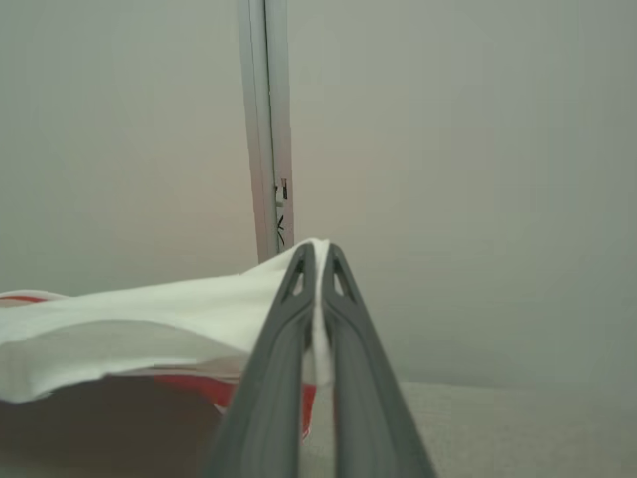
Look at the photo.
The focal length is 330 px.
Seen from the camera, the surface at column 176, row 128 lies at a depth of 531 millimeters.
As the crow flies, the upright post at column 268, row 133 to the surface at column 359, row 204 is 184 millimeters.
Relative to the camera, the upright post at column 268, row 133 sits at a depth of 514 millimeters.
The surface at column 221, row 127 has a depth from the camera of 519 millimeters.
